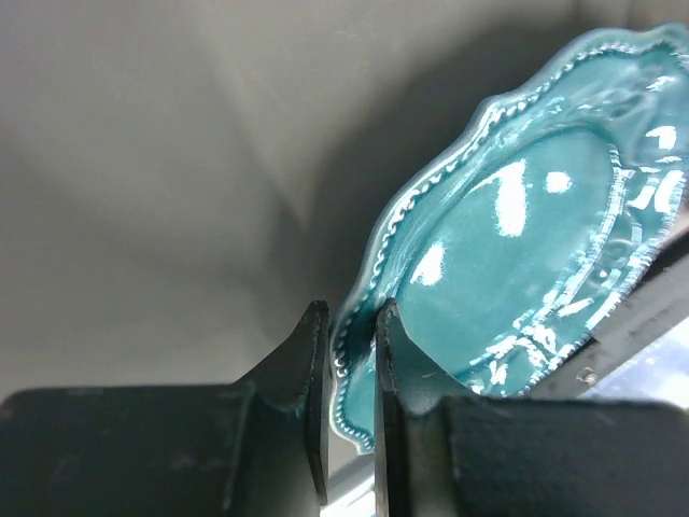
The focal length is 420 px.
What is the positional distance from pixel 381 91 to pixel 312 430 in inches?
3.60

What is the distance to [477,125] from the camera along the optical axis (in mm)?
106

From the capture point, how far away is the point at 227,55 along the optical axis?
0.096 meters

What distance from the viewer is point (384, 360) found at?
0.317 feet

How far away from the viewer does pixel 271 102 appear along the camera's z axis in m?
0.107

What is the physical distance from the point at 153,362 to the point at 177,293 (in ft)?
0.093

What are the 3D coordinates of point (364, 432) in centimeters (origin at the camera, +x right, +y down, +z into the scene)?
(0.6, 6.8, 16.5)

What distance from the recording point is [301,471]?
70mm

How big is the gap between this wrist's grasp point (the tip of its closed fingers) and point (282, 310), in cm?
2.5

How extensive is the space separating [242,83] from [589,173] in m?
0.143

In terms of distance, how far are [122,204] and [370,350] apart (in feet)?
0.283

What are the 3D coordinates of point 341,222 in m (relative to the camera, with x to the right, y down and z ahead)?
(-0.003, -0.012, 0.140)

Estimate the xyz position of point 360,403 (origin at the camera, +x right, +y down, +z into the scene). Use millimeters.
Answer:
(4, 53, 156)

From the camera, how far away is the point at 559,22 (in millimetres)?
136

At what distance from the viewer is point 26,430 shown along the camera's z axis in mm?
33

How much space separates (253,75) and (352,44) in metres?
0.028

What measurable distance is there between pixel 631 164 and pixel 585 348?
0.187 m

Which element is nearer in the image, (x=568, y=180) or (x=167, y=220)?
(x=167, y=220)

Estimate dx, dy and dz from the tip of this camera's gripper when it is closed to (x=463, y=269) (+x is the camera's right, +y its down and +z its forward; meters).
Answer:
(0.045, -0.015, 0.021)

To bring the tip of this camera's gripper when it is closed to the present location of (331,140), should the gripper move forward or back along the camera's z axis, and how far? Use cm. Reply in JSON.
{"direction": "back", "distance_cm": 2.8}

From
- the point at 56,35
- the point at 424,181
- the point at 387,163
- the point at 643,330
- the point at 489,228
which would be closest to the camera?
the point at 56,35

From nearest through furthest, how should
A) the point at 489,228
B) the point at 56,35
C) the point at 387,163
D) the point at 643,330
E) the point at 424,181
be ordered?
the point at 56,35 < the point at 424,181 < the point at 387,163 < the point at 489,228 < the point at 643,330

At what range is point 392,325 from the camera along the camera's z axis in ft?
0.394

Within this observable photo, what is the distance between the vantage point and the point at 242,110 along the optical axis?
4.13 inches

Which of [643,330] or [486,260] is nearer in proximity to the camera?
[486,260]

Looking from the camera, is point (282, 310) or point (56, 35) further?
point (282, 310)

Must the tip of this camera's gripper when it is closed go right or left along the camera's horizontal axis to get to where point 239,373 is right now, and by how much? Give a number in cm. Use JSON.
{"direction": "left", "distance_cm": 4.3}
